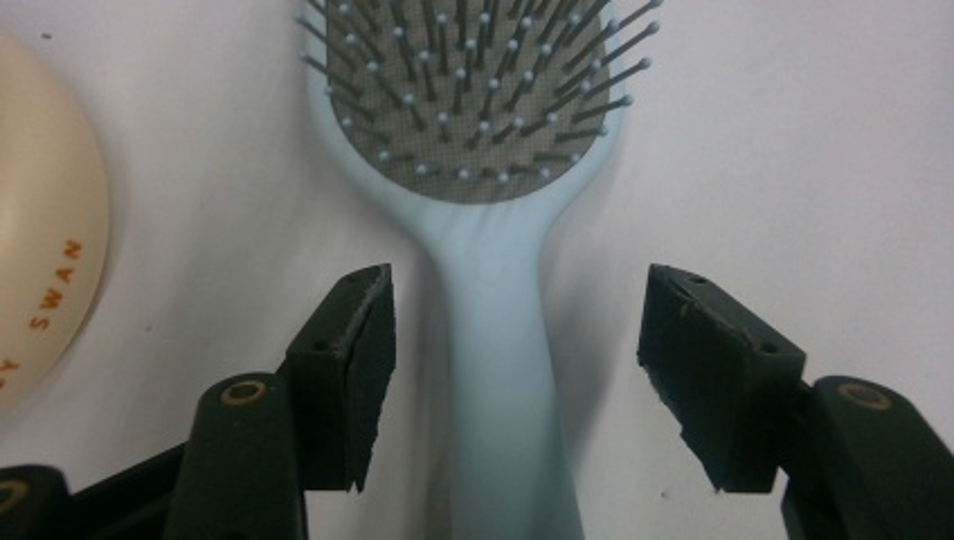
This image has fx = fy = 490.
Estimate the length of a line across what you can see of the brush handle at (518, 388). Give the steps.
Actual span ≈ 2.0 cm
Edges: (454, 393), (555, 386)
Span in the image = √((555 − 454)² + (393 − 386)²) = 101 px
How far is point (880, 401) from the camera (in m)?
0.062
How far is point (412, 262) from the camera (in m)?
0.119
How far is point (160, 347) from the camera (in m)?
0.112
